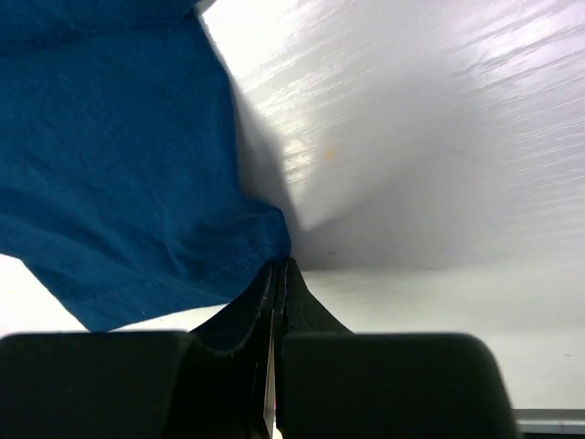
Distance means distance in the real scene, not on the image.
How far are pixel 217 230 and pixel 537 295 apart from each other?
0.122 meters

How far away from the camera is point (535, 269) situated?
0.122 metres

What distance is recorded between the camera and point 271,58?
0.104 m

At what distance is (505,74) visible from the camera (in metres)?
0.091

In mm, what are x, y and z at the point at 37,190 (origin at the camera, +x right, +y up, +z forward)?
(-117, 14, 162)

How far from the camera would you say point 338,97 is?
106 mm

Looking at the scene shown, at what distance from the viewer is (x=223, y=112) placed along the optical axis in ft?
0.385

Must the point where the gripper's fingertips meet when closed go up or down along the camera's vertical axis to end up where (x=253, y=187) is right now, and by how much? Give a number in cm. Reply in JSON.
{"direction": "up", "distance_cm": 3.2}

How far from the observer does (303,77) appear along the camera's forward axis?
0.344 ft

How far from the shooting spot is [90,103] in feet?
0.422

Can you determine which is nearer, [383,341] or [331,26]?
[383,341]

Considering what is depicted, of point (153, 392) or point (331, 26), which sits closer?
point (153, 392)

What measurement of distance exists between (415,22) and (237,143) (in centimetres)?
6.5

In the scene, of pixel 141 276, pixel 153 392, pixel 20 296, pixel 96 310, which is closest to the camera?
pixel 153 392

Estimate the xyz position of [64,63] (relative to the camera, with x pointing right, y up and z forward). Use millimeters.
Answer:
(-79, 54, 122)

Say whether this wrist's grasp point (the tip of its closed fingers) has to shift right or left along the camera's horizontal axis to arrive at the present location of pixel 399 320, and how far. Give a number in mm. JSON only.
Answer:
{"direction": "right", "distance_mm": 50}

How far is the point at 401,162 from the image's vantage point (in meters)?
0.112

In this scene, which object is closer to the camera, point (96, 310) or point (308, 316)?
point (308, 316)

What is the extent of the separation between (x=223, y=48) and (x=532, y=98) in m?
0.086

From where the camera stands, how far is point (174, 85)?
0.117m

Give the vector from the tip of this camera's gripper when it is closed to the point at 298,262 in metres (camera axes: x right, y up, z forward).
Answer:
(0.007, 0.003, 0.001)

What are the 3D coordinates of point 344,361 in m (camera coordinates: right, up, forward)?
(0.004, -0.013, 0.032)

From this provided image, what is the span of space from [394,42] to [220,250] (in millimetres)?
102

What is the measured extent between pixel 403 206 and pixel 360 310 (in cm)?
5.7

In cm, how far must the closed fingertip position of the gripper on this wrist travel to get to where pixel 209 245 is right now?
3.2

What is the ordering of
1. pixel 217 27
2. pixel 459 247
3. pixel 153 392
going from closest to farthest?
pixel 153 392 < pixel 217 27 < pixel 459 247

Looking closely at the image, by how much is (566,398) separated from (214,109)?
7.36 inches
